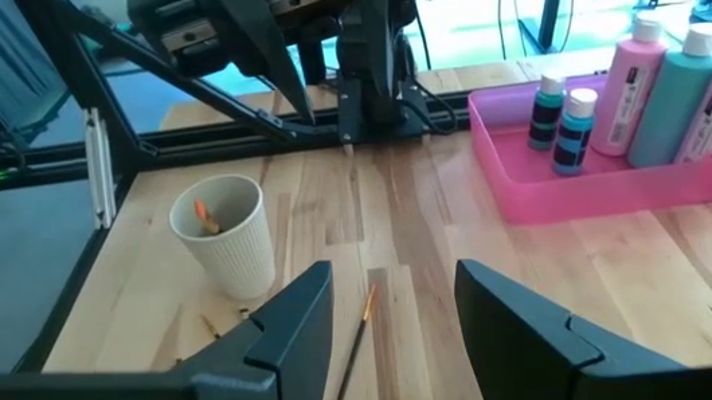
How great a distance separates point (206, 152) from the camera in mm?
609

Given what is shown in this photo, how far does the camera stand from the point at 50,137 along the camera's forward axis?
239.1cm

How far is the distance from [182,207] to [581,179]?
37.5 centimetres

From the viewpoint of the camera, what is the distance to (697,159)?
43.0 centimetres

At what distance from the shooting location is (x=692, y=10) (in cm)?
251.5

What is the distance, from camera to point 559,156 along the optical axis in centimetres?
50.0

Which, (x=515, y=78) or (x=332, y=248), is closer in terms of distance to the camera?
(x=332, y=248)

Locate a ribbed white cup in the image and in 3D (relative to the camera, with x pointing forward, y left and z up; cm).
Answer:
(229, 234), at (36.0, 10.4, -2.8)

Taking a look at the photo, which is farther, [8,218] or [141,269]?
[8,218]

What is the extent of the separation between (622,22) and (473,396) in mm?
2963

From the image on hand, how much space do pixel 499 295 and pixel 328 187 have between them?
474 mm

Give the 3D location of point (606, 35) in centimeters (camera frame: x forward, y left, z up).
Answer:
(248.6, -144.3, 94.8)

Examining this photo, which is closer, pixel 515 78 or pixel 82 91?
pixel 82 91

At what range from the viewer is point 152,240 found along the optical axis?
51.6 cm

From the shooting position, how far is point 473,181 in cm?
52.6

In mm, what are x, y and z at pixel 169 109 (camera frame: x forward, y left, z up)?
(736, 313, 152)

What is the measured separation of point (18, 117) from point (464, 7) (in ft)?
9.13

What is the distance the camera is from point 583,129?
46.8 cm
